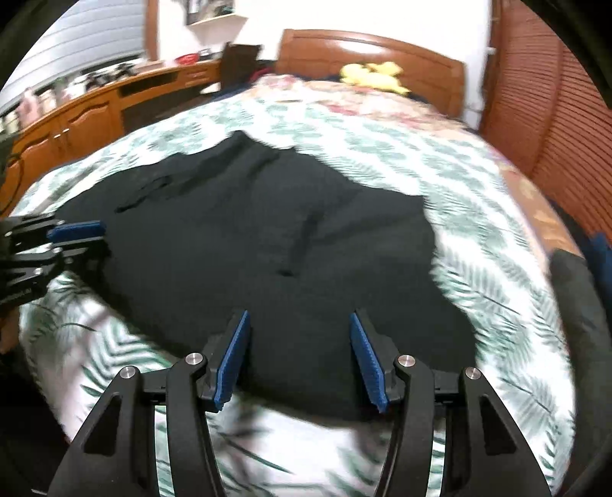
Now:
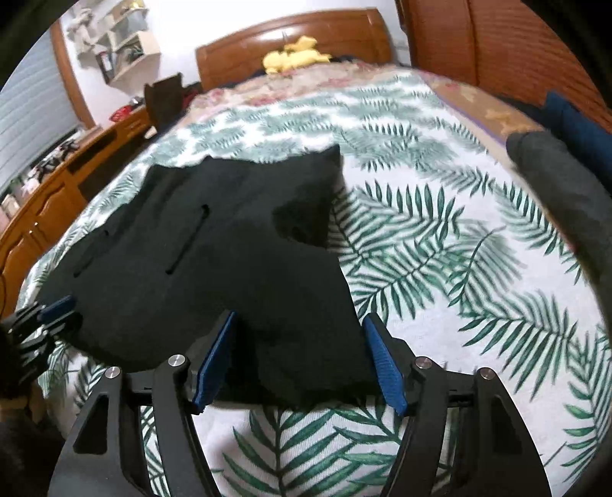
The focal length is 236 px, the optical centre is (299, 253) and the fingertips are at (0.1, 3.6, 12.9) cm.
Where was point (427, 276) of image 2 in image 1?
[480, 342]
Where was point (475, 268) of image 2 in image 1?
[508, 347]
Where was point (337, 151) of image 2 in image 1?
[421, 202]
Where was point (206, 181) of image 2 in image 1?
[303, 176]
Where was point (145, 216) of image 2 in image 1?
[230, 183]
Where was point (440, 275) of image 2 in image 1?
[488, 345]
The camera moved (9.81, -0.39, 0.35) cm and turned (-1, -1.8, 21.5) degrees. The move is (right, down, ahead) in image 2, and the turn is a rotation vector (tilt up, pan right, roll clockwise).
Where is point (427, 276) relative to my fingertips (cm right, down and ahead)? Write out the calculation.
Same point in image 1: (480, 342)
Lens distortion: too large to triangulate
Estimated depth ≈ 15.0 cm
Right of the camera ≈ 9.1 cm
Down from the camera ≈ 1.6 cm
From the fingertips = (right, down, depth) - fingertips = (9.1, 1.6, 15.0) - (0.1, 3.6, 12.9) = (9.0, -2.0, 2.1) cm
Between the fingers? no
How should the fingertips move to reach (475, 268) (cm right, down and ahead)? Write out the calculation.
Same point in image 1: (508, 347)
Lens distortion: too large to triangulate
Estimated depth ≈ 13.8 cm
Right of the camera ≈ 12.9 cm
Down from the camera ≈ 1.1 cm
From the fingertips = (right, down, depth) - fingertips = (12.9, 1.1, 13.8) - (0.1, 3.6, 12.9) = (12.8, -2.5, 0.9) cm
Between the fingers? no
